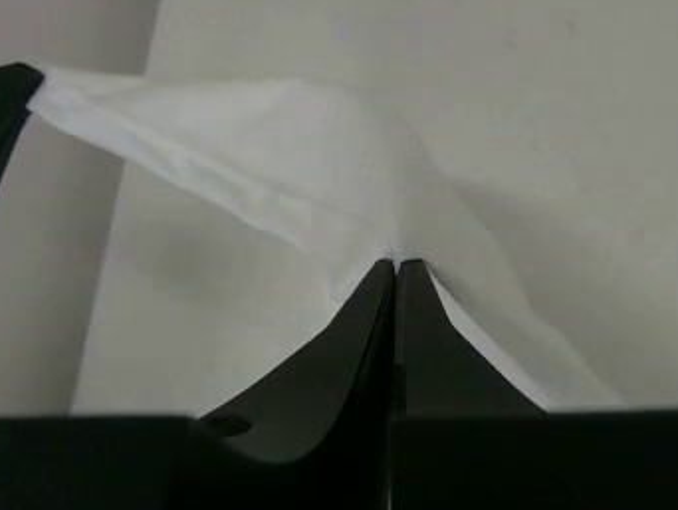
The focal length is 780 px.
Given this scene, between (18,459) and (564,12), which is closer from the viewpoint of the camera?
(18,459)

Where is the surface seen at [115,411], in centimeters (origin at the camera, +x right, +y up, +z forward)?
(-19.9, -14.0, 74.7)

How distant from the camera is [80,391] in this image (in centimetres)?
79.5

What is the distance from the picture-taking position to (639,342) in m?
0.398

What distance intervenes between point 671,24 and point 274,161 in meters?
0.264

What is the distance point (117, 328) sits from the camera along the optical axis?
75.8 centimetres

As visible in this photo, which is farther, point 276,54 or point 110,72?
point 110,72

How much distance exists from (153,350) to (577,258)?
417 millimetres

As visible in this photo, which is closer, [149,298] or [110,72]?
[149,298]

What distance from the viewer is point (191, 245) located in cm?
68.6

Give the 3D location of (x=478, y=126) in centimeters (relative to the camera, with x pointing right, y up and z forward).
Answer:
(8.8, 8.1, 48.0)

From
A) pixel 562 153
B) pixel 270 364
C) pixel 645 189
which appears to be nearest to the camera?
pixel 645 189

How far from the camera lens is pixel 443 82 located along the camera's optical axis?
502mm

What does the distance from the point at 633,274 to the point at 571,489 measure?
398mm

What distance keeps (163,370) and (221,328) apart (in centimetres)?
8.6

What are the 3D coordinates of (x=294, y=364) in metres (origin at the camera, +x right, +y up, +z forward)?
(-0.005, -0.013, 0.099)

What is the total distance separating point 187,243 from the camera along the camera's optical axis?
691mm

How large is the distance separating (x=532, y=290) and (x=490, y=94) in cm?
12.5

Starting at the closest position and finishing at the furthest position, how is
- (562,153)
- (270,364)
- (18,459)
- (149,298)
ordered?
(18,459)
(562,153)
(270,364)
(149,298)

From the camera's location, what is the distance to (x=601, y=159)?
418 millimetres

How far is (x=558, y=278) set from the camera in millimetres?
434

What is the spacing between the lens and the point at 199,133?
272 millimetres

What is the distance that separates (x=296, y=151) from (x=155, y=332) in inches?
19.84
